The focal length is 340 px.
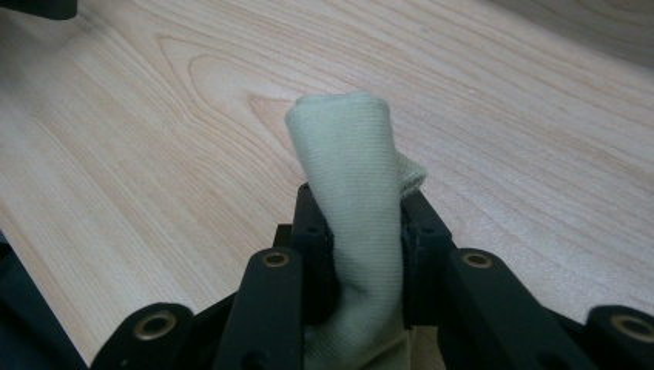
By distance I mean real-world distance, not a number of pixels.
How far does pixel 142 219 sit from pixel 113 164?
3.6 cm

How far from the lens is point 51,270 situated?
0.154 meters

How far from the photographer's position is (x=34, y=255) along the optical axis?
0.522ft

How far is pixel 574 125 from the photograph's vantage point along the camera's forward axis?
0.108 metres

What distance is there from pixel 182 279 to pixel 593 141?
0.505 feet

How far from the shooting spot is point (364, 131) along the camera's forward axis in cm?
7.6

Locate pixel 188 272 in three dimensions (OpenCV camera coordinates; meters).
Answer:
(-0.055, 0.035, 0.134)

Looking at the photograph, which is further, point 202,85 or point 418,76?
point 202,85

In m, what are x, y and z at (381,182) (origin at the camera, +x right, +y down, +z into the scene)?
(0.013, 0.000, 0.077)

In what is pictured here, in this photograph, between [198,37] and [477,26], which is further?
[198,37]

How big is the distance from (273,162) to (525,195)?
0.091 m

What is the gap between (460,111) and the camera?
0.120 meters

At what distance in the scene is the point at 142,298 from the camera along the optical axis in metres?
0.136

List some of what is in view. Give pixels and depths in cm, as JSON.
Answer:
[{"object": "folded pale green cloth", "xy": [350, 154], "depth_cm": 7.6}]

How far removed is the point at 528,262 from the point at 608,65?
71mm

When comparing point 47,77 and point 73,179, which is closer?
point 73,179

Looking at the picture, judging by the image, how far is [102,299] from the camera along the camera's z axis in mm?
142

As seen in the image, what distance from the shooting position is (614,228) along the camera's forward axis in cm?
9.8
